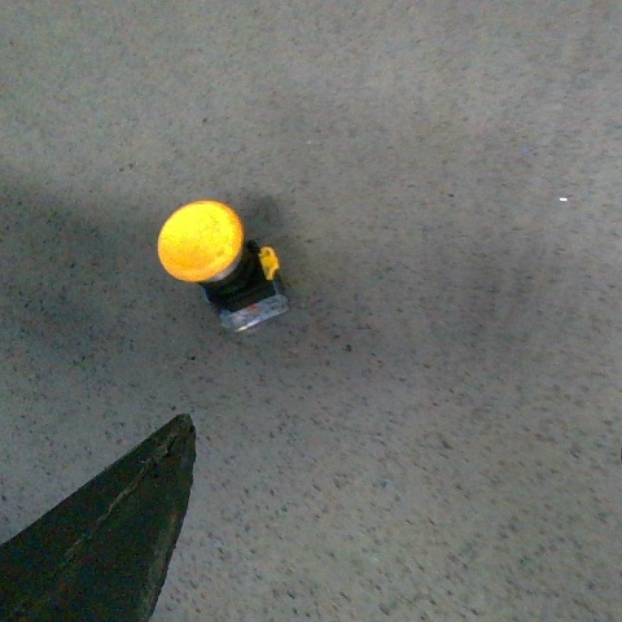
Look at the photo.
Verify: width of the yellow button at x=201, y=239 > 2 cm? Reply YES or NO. YES
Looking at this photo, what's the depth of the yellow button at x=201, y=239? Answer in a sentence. The depth is 22.2 cm.
